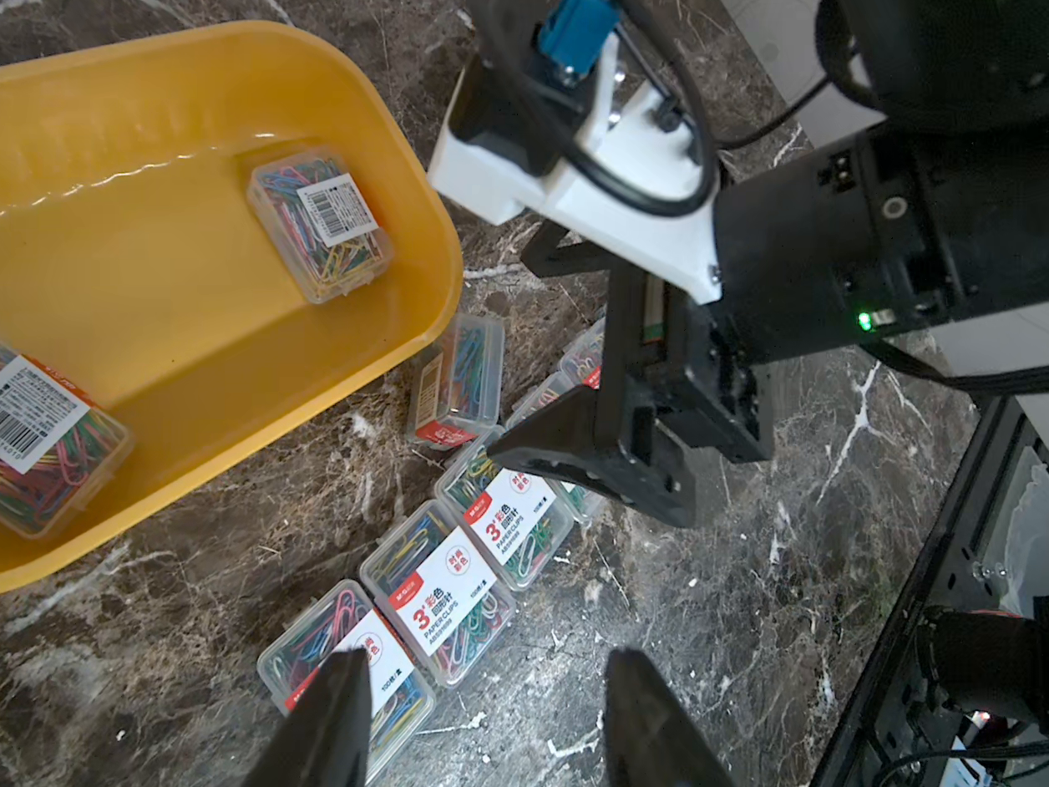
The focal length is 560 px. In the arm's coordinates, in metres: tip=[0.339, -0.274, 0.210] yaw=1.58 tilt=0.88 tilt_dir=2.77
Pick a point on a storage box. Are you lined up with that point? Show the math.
Storage box: pixel (143, 311)
Going straight down, the gripper lands at: (318, 607)
Gap right in the image: about -0.090 m
Gap up in the image: about 0.123 m
Image right, in the arm's axes = (cos(yaw), sin(yaw)) = (cos(1.58), sin(1.58)) = (-0.009, 1.000)
Image up, in the arm's axes = (-sin(yaw), cos(yaw)) = (-1.000, -0.009)
Move = gap right * image right + gap up * image up = -0.090 * (-0.009, 1.000) + 0.123 * (-1.000, -0.009) = (-0.122, -0.091) m
Target = tip + move = (0.339, -0.274) + (-0.122, -0.091) = (0.217, -0.365) m
Length of the move = sqrt((-0.122)^2 + (-0.091)^2) = 0.152 m
Lined up (within 0.02 m)? 0.152 >= 0.02, so no
